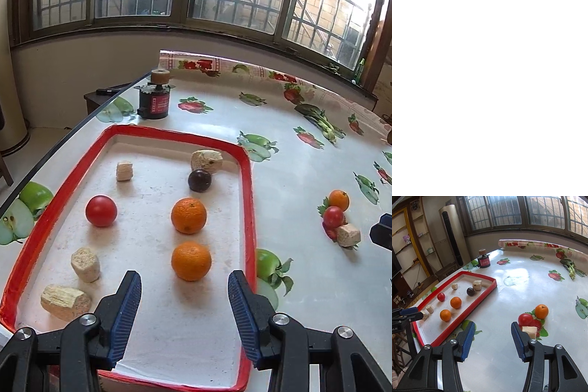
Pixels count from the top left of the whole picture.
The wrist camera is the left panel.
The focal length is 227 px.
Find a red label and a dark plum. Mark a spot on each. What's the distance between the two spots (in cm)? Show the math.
Red label: at (154, 102), depth ≈ 36.5 cm
Dark plum: at (199, 180), depth ≈ 26.4 cm
Gap in the image plane ≈ 17.8 cm
Depth gap = 36.5 - 26.4 = 10.1 cm
Straight-line distance = √(gap in the image plane² + depth gap²) = √(17.8² + 10.1²) = 20.5 cm
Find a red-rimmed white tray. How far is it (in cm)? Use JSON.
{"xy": [249, 205], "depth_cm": 24.3}
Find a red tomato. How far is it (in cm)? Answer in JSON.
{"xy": [100, 211], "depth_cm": 21.3}
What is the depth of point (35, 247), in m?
0.181
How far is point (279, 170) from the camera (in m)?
0.335
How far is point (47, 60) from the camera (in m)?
1.179
